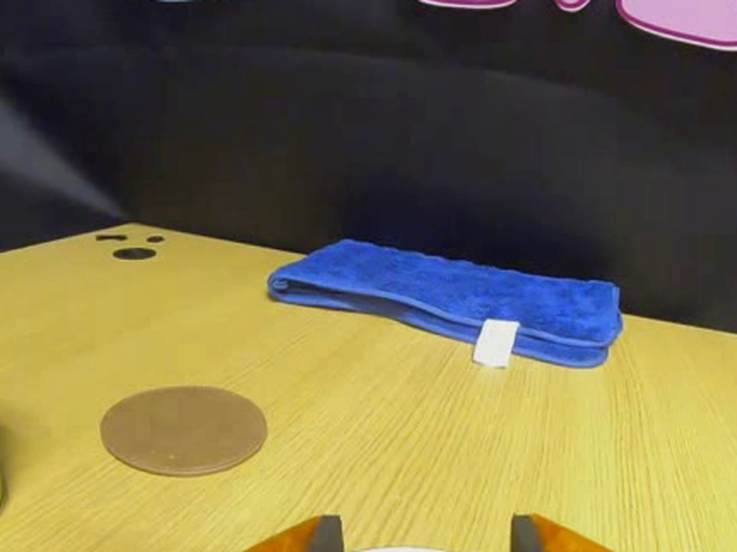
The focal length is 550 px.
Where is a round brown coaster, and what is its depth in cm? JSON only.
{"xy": [185, 431], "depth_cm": 29.3}
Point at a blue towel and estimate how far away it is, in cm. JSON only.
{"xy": [435, 294], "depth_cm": 59.5}
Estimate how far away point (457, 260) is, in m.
0.698
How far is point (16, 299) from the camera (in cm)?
45.4
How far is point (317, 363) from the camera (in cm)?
43.2
